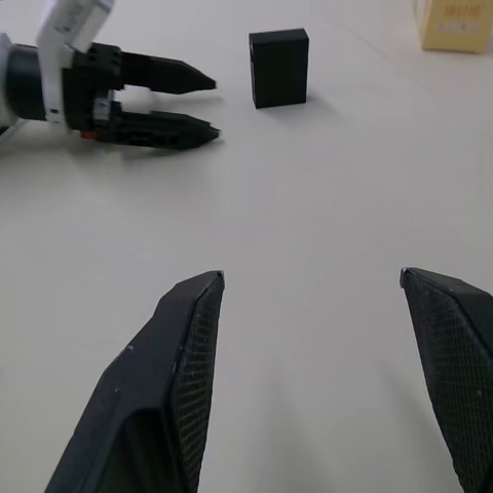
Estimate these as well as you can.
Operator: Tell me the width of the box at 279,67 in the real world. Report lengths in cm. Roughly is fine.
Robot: Around 5 cm across.
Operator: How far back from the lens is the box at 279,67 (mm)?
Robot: It's roughly 319 mm from the lens.
